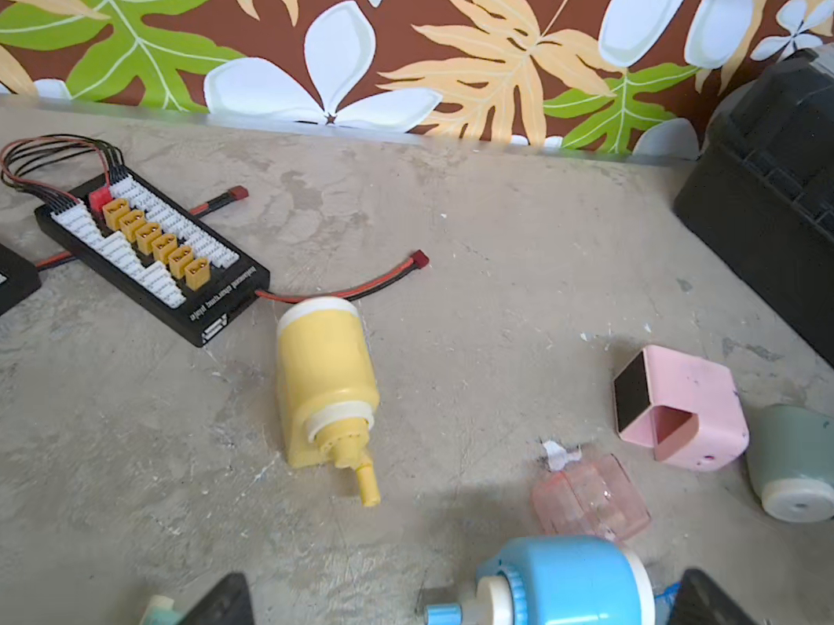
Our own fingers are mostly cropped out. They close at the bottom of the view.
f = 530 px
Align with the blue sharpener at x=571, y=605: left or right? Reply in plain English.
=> The lateral correction needed for the blue sharpener at x=571, y=605 is to the right.
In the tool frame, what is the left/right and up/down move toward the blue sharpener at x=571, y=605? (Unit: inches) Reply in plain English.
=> The sideways and vertical offset from the gripper's axis to the blue sharpener at x=571, y=605 is 1.8 in to the right and 5.3 in down.
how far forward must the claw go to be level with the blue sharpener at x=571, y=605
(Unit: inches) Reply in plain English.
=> For the fingertips to be even with the blue sharpener at x=571, y=605, the arm must advance 3.7 in.
